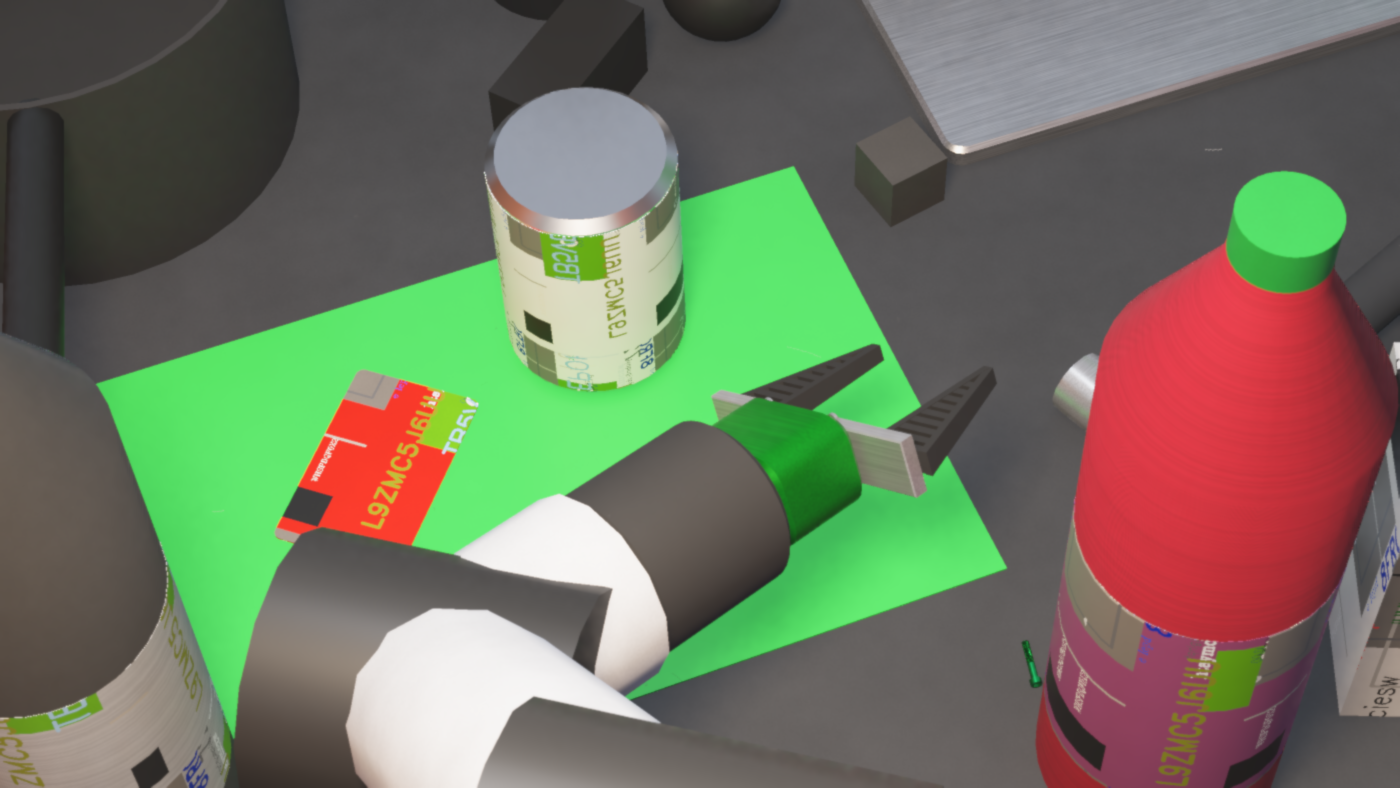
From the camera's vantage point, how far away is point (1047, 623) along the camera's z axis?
0.982 m

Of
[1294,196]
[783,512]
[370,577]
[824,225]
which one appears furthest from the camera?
[824,225]

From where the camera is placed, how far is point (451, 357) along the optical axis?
1.061 meters

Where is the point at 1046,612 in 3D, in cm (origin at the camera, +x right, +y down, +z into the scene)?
(13.3, 8.4, 98.5)

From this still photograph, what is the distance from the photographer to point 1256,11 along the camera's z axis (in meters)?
1.146

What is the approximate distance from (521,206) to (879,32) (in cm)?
25.2

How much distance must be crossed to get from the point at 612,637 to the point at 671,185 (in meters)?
0.224

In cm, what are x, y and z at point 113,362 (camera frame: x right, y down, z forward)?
(-24.3, -1.3, 106.6)

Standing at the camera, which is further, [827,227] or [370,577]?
[827,227]

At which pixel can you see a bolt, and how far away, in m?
[1031,665], 0.968 m

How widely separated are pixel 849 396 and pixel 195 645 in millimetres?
305

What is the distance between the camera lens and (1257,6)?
1148mm

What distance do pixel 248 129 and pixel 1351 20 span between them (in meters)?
0.486

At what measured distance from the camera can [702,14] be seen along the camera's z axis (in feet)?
3.693

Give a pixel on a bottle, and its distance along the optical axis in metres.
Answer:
[1215, 506], 0.740 metres

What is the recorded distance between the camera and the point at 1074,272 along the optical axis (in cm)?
107.9

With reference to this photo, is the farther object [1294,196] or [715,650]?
[715,650]

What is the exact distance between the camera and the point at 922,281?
1.079 m

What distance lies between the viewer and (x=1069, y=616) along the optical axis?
2.796 ft
